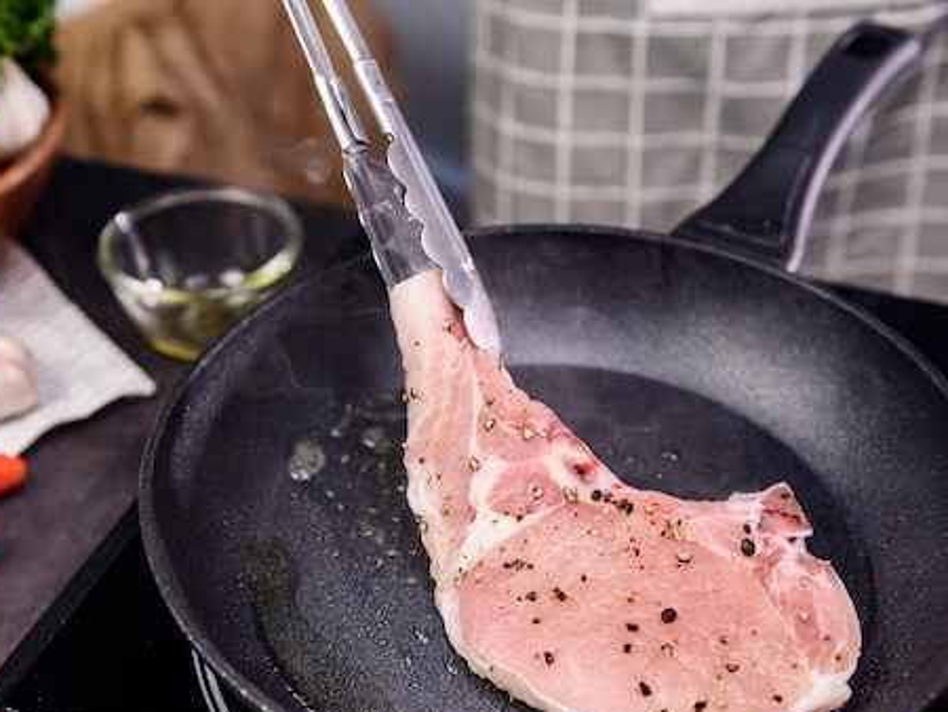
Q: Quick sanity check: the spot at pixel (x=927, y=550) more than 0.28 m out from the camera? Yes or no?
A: yes
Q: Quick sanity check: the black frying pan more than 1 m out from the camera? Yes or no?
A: no
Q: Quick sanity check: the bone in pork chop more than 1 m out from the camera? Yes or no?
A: no
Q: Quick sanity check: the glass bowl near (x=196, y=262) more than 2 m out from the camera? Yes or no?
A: no
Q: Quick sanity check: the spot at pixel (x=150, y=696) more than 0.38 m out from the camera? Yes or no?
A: yes
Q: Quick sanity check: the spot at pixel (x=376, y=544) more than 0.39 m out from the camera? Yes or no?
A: yes
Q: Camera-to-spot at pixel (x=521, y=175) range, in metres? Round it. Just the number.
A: 1.00
